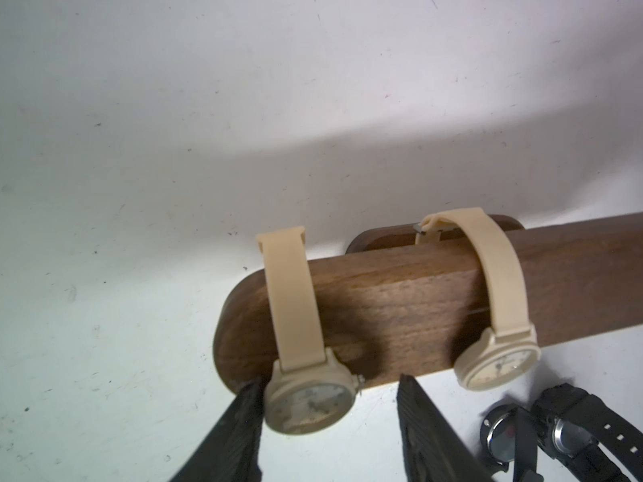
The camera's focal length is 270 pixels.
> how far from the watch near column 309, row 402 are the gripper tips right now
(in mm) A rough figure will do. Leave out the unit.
14
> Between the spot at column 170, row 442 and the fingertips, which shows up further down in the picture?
the spot at column 170, row 442
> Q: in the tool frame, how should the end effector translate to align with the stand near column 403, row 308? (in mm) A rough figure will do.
24 right, then 24 up
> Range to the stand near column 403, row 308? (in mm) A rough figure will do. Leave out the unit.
95
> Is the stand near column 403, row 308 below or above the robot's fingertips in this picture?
above
